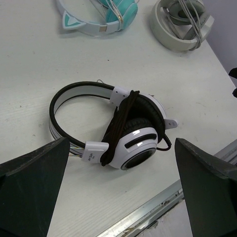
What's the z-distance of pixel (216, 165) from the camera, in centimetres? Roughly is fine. approx. 9 centimetres
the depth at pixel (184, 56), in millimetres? approx. 599 millimetres
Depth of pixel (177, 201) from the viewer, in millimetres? approx. 390 millimetres
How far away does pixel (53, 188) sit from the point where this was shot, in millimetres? approx. 125 millimetres
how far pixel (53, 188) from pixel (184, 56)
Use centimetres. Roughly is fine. approx. 59 centimetres
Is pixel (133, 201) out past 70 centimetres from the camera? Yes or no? no
